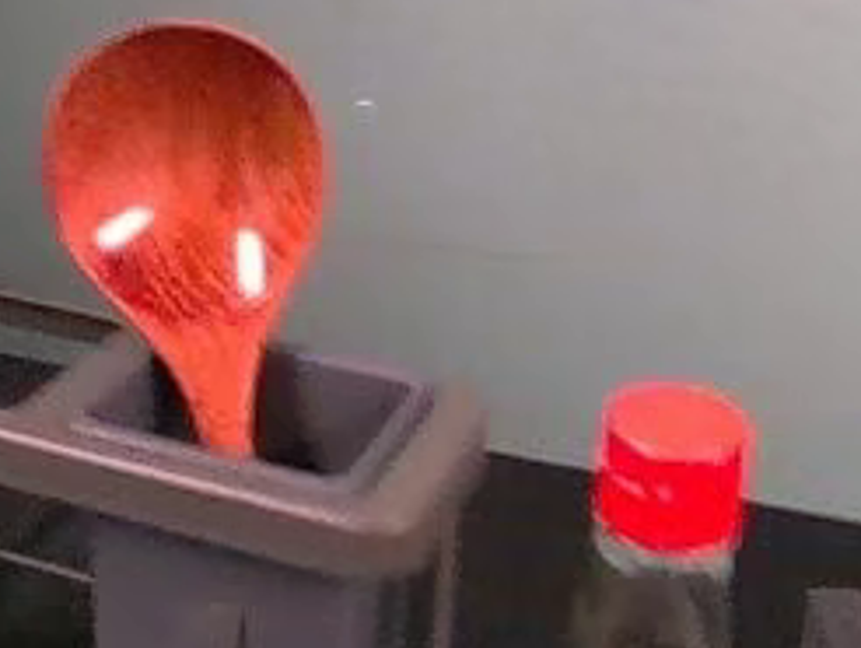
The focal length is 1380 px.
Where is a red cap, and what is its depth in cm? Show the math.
Location: (670, 446)
Endpoints: (661, 552), (682, 382)
Span in the image = √((682 − 661)² + (552 − 382)²) = 171 px
Actual span ≈ 3.5 cm
Distance from the camera = focal length × actual span ÷ span in the image = 1380 × 3.5 ÷ 171 = 28.2 cm
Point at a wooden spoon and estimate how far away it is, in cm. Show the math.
Location: (180, 127)
Endpoints: (47, 185), (301, 264)
Span in the image = √((301 − 47)² + (264 − 185)²) = 266 px
Actual span ≈ 5.7 cm
Distance from the camera = focal length × actual span ÷ span in the image = 1380 × 5.7 ÷ 266 = 29.6 cm
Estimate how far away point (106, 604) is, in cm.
29.1
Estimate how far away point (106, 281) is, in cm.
30.1
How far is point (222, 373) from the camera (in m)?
0.300
